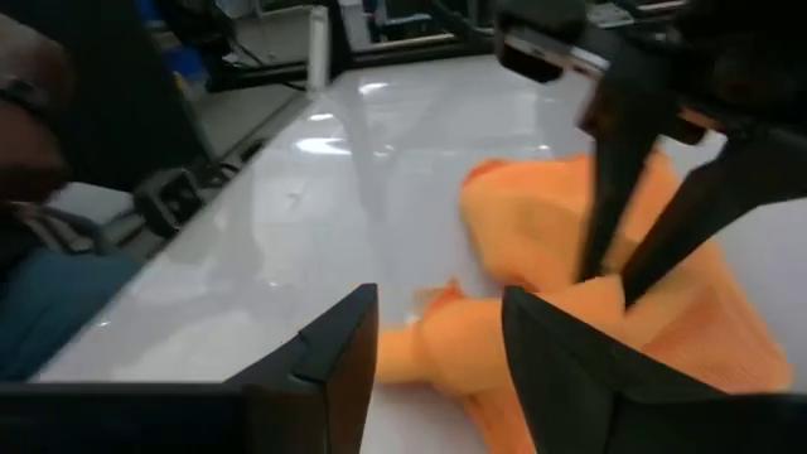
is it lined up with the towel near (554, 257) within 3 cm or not No.
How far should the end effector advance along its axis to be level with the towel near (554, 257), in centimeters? Around 10.4 cm.
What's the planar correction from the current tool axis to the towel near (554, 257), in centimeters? Right: 6.9 cm, then down: 3.6 cm.
